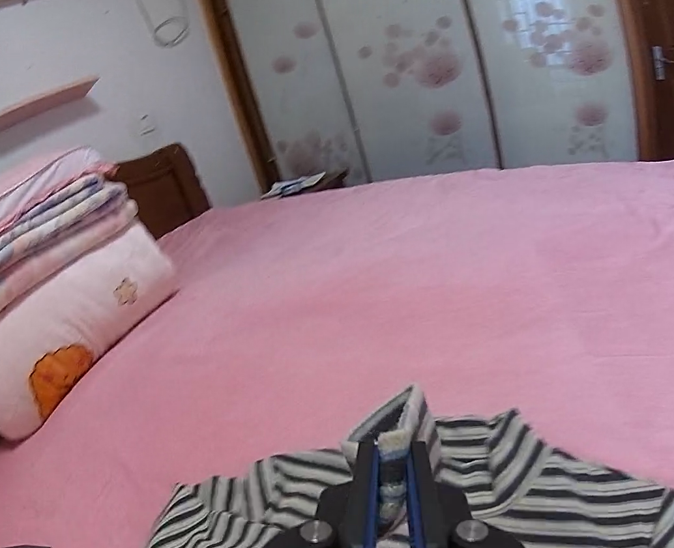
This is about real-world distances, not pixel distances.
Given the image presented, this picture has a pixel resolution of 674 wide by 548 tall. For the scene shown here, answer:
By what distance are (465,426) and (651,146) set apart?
1.914 m

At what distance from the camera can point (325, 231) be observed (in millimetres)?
1061

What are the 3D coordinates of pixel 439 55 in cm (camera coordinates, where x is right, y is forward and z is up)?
(42.9, 163.1, 104.7)

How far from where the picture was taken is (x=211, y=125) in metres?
2.031

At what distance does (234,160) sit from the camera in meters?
2.183

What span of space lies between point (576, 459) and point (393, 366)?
0.245 m

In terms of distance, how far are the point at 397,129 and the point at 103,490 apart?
6.247 ft

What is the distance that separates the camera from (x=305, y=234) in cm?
109.6

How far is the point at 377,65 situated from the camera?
1784 millimetres

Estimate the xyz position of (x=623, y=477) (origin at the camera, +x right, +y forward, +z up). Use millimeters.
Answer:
(214, 212, -145)

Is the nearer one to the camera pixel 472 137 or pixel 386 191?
pixel 386 191

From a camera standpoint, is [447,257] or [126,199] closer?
[447,257]

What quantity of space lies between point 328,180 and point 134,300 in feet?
4.146

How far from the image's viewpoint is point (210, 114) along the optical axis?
6.628ft

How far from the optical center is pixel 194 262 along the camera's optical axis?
1.234 meters

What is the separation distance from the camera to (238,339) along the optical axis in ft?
2.126

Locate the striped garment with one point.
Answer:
(520, 526)

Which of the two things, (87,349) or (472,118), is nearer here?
(87,349)
